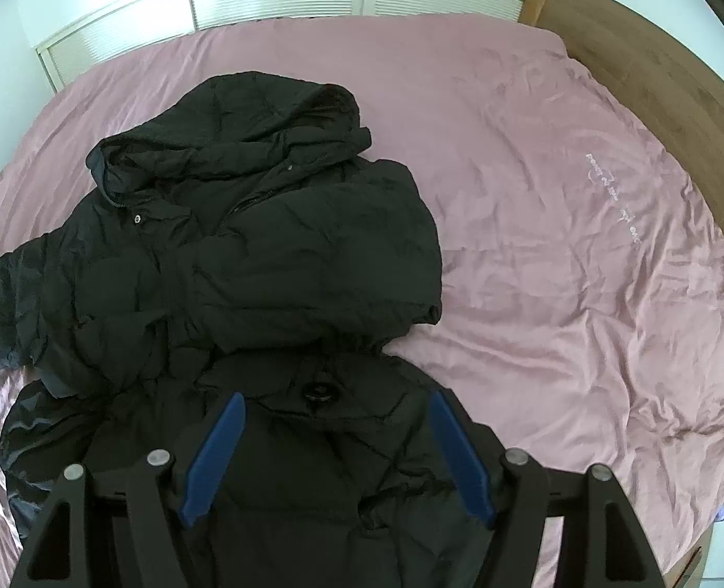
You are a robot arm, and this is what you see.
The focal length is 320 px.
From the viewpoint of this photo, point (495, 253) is 42.7 cm away.
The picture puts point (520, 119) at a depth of 55.5 cm.
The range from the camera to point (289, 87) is 49.3 cm.
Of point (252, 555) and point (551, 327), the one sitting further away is point (551, 327).
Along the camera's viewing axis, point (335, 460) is 25.0 cm out.
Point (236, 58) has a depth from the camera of 62.7 cm.
